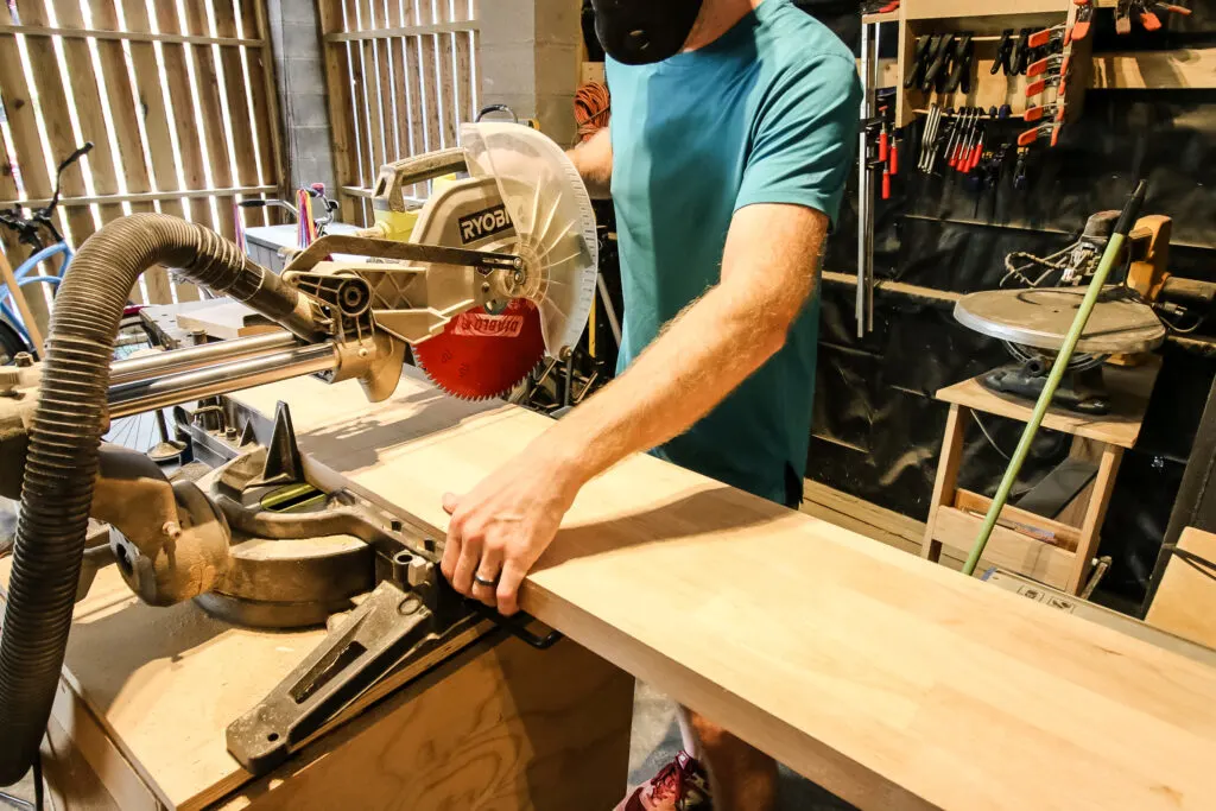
i wonder if the workshop table located at <1020, 525> is wider than 0.8 m
A: No
B: Yes
A
How far does the camera sit from the workshop table located at <1020, 525>?
A: 1.49 m
B: 0.77 m
A
